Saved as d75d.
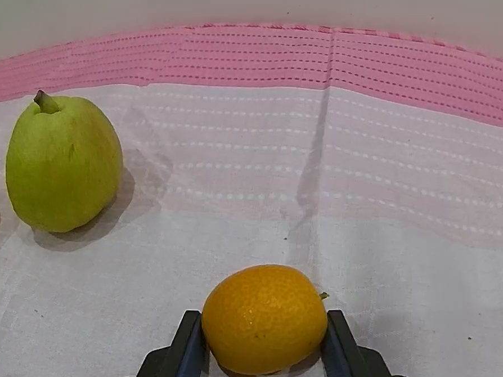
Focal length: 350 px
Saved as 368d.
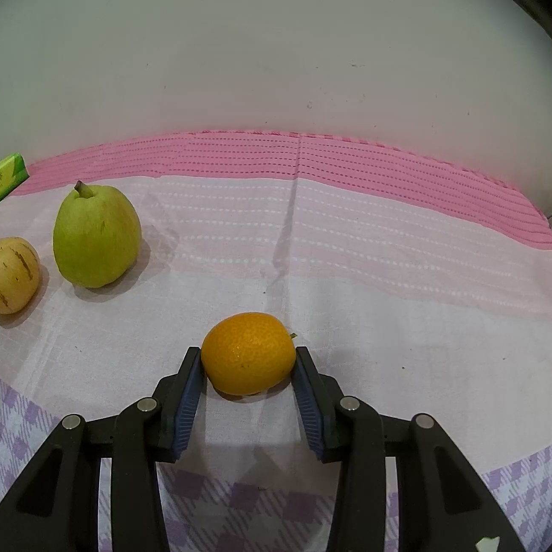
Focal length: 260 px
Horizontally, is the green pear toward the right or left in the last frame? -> left
